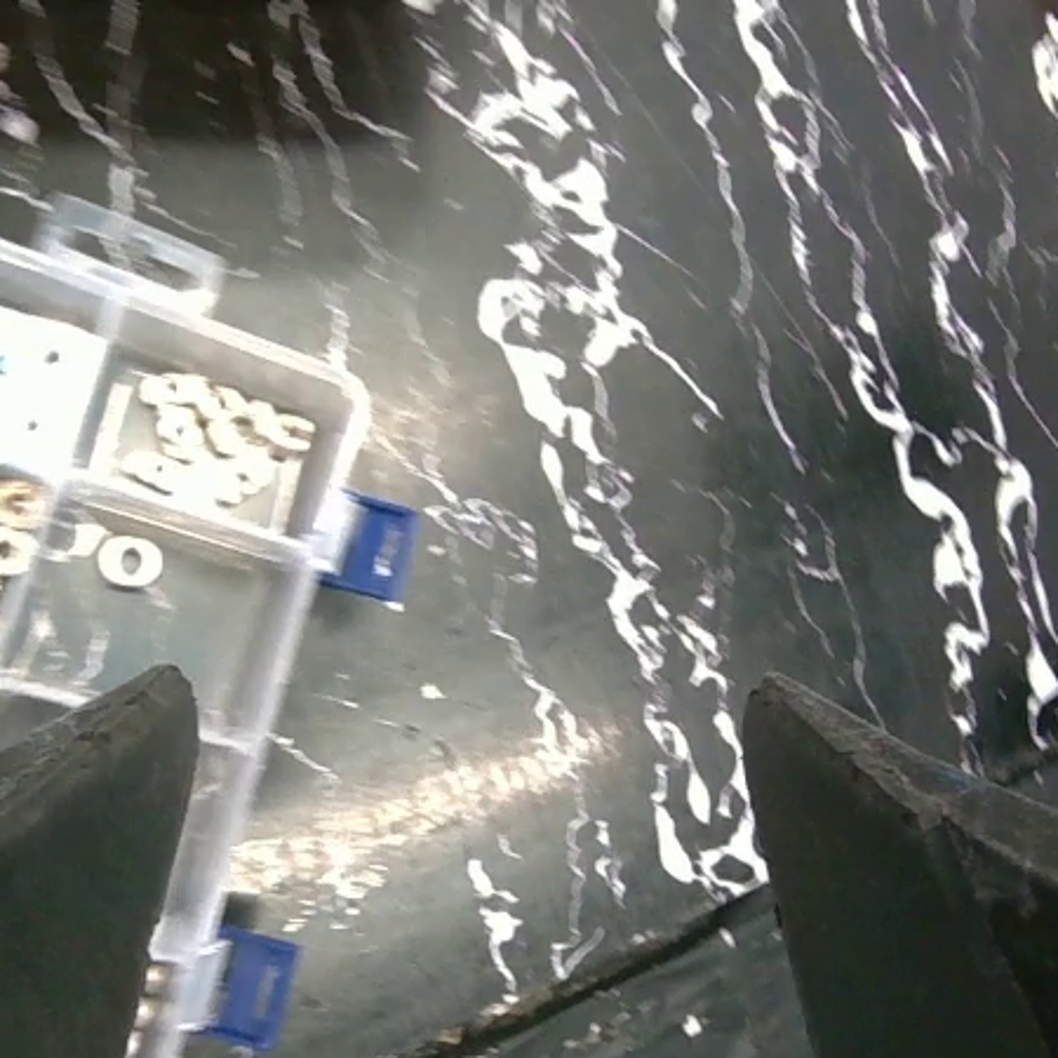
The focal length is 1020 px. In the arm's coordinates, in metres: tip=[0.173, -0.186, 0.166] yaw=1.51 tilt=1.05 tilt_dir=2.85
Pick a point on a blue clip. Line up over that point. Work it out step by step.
Blue clip: pixel (255, 988)
Going straight down, the gripper lands at: (273, 699)
Error right in the picture ~ -0.008 m
Error up in the picture ~ -0.072 m
Picture right, in the arm's axes = (cos(yaw), sin(yaw)) = (cos(1.51), sin(1.51)) = (0.061, 0.998)
Picture up, in the arm's axes = (-sin(yaw), cos(yaw)) = (-0.998, 0.061)
Move = error right * picture right + error up * picture up = -0.008 * (0.061, 0.998) + (-0.072) * (-0.998, 0.061) = (0.071, -0.012) m
Goal = tip + move = (0.173, -0.186) + (0.071, -0.012) = (0.244, -0.198) m
Distance to move = sqrt(0.071**2 + (-0.012)**2) = 0.072 m
Lined up before the move (within 0.02 m)? 0.072 >= 0.02, so no
